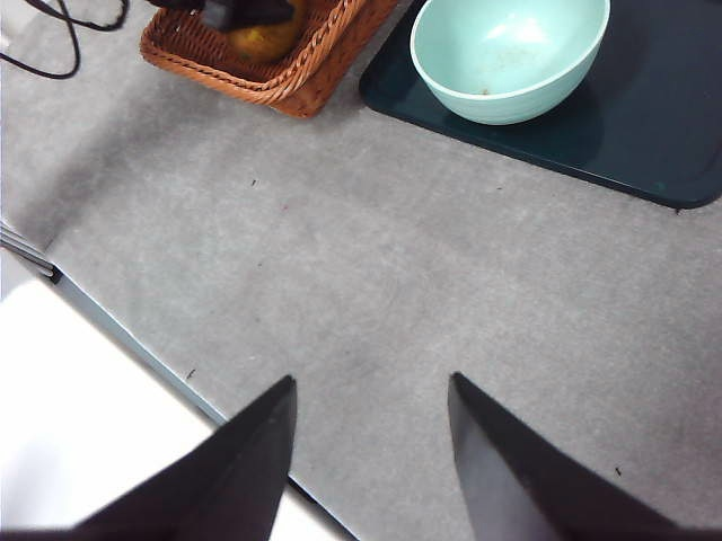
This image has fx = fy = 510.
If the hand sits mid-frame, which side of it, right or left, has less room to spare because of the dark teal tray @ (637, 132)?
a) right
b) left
a) right
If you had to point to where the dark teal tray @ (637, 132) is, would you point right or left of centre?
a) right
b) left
a) right
